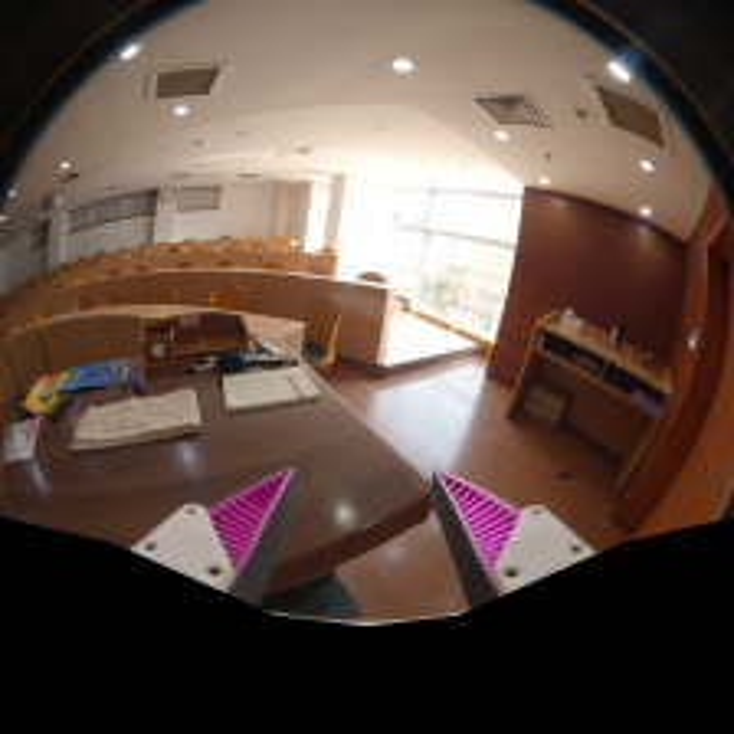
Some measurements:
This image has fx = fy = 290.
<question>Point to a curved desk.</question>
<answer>column 198, row 460</answer>
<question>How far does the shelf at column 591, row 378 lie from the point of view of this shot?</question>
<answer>1.90 m</answer>
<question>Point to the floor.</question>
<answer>column 493, row 411</answer>
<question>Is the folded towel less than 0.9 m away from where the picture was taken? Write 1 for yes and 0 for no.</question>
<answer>1</answer>
